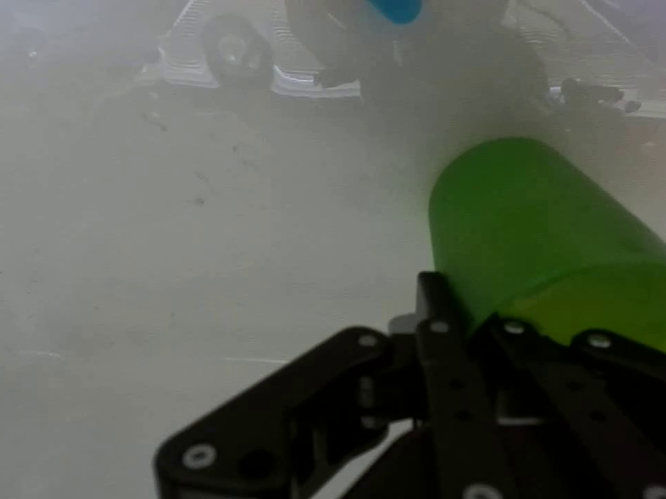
Tell me how far into the scene the spot at (x=87, y=149) sits, measured from the camera. Answer in a sentence.
It's roughly 197mm from the lens.
Give me the range from the camera to the spot at (x=69, y=244). Tell me briefly.
229mm.
Distance from the spot at (x=87, y=149) to the spot at (x=591, y=283)? Tell me briefly.
About 187mm apart.
Could you tell me how far apart the spot at (x=223, y=84) and the spot at (x=454, y=134) really are? Tell me briefly.
Straight line: 86mm.
Which sits in front relative to the camera, the spot at (x=472, y=405) or the spot at (x=241, y=115)? Answer in a sentence.
That would be the spot at (x=472, y=405).
